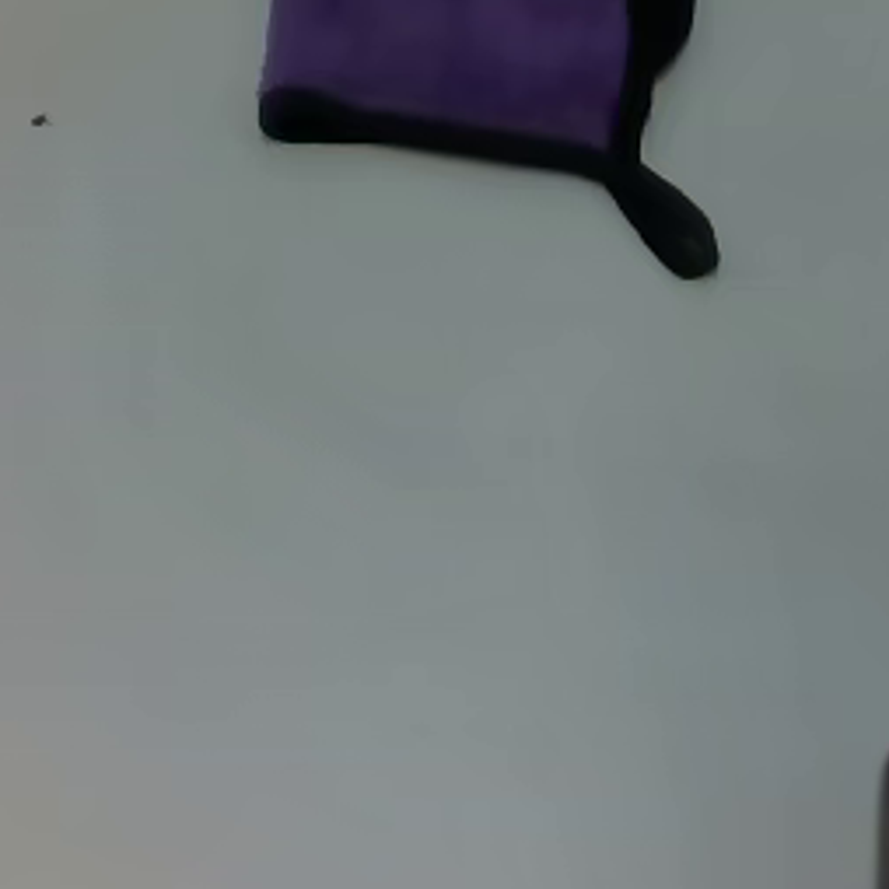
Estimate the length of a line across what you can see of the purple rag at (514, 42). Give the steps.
True size ≈ 11.5 cm
Edges: (270, 14), (670, 60)
Size in pixels = √((670 − 270)² + (60 − 14)²) = 403 px
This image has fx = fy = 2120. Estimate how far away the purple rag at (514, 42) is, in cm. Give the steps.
Depth = focal length × true size ÷ size in pixels = 2120 × 11.5 ÷ 403 = 60.5 cm
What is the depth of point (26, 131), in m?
0.598
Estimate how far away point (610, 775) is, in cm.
49.6
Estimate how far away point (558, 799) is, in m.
0.493
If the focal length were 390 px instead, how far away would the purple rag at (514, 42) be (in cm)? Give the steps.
Depth = focal length × true size ÷ size in pixels = 390 × 11.5 ÷ 403 = 11.1 cm
